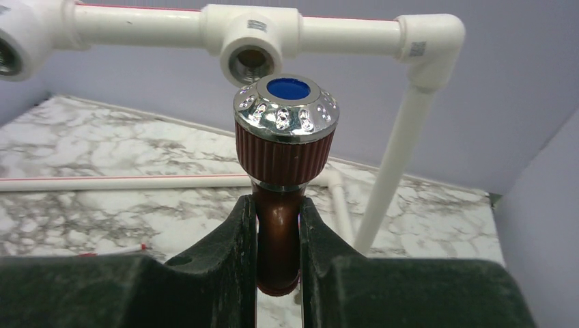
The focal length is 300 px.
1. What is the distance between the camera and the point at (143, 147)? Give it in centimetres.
Its depth is about 66.5cm.
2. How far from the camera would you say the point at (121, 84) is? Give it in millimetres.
Close to 723mm.
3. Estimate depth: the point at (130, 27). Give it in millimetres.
About 190mm from the camera.
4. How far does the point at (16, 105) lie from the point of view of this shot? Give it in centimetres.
About 75.8cm from the camera.
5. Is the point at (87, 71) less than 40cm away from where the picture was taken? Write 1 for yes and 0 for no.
0
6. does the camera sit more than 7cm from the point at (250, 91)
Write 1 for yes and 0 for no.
1
